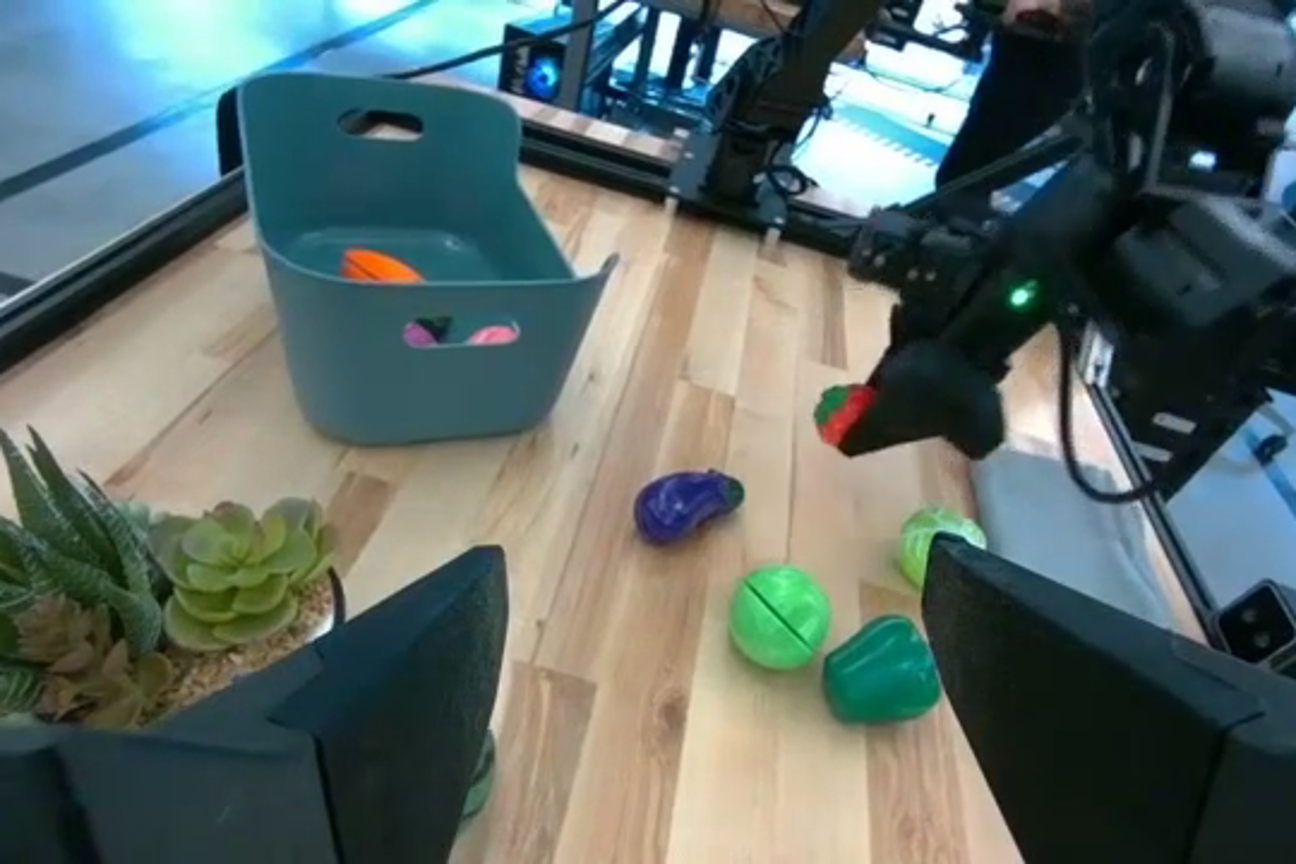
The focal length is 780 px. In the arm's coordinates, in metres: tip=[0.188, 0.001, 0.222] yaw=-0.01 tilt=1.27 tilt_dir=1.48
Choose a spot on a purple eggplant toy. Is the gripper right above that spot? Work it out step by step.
Purple eggplant toy: at (692, 495)
Spot straight below the gripper: below the picture
Offset right in the picture ≈ 0.072 m
Offset up in the picture ≈ 0.251 m
Picture right, in the arm's axes = (cos(yaw), sin(yaw)) = (cos(-0.01), sin(-0.01)) = (1.000, -0.010)
Picture up, in the arm's axes = (-sin(yaw), cos(yaw)) = (0.010, 1.000)
Move = offset right × picture right + offset up × picture up = 0.072 × (1.000, -0.010) + 0.251 × (0.010, 1.000) = (0.075, 0.250) m
New position = tip + move = (0.188, 0.001) + (0.075, 0.250) = (0.263, 0.251) m
Distance to move = √(0.075² + 0.250²) = 0.261 m
Lined up (within 0.02 m)? 0.261 ≥ 0.02, so no
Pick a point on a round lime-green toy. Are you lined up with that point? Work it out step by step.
Round lime-green toy: at (778, 615)
Spot straight below the gripper: below the picture
Offset right in the picture ≈ 0.108 m
Offset up in the picture ≈ 0.167 m
Picture right, in the arm's axes = (cos(yaw), sin(yaw)) = (cos(-0.01), sin(-0.01)) = (1.000, -0.010)
Picture up, in the arm's axes = (-sin(yaw), cos(yaw)) = (0.010, 1.000)
Move = offset right × picture right + offset up × picture up = 0.108 × (1.000, -0.010) + 0.167 × (0.010, 1.000) = (0.110, 0.166) m
New position = tip + move = (0.188, 0.001) + (0.110, 0.166) = (0.298, 0.167) m
Distance to move = √(0.110² + 0.166²) = 0.199 m
Lined up (within 0.02 m)? 0.199 ≥ 0.02, so no
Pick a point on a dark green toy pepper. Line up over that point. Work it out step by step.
Dark green toy pepper: at (879, 668)
Spot straight below the gripper: below the picture
Offset right in the picture ≈ 0.159 m
Offset up in the picture ≈ 0.149 m
Picture right, in the arm's axes = (cos(yaw), sin(yaw)) = (cos(-0.01), sin(-0.01)) = (1.000, -0.010)
Picture up, in the arm's axes = (-sin(yaw), cos(yaw)) = (0.010, 1.000)
Move = offset right × picture right + offset up × picture up = 0.159 × (1.000, -0.010) + 0.149 × (0.010, 1.000) = (0.160, 0.147) m
New position = tip + move = (0.188, 0.001) + (0.160, 0.147) = (0.348, 0.148) m
Distance to move = √(0.160² + 0.147²) = 0.217 m
Lined up before moving (within 0.02 m)? 0.217 ≥ 0.02, so no
